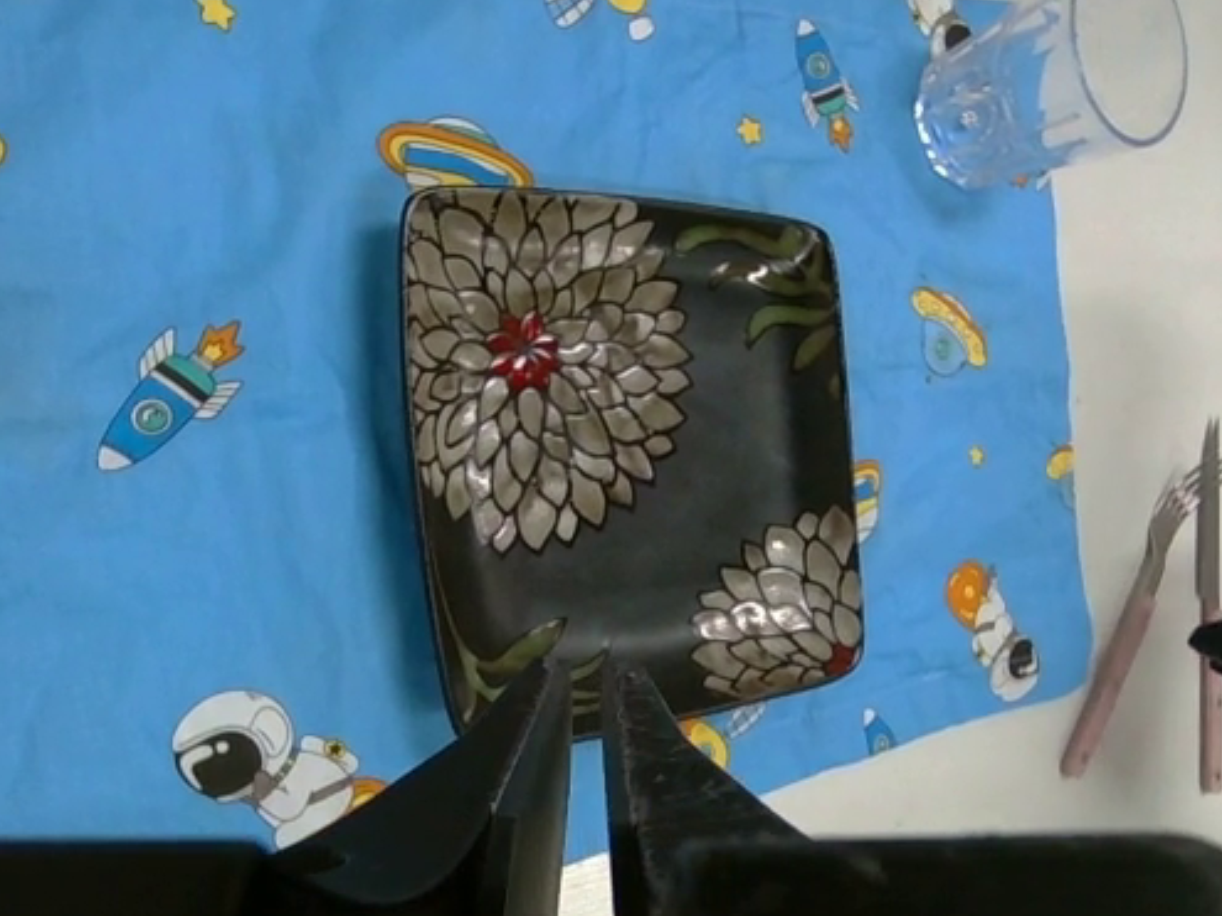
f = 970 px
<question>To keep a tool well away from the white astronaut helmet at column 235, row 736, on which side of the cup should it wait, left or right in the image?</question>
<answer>Right</answer>
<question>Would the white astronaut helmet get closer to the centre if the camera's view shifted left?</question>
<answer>Yes</answer>
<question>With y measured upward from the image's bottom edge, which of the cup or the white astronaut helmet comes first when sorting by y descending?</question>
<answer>The cup</answer>
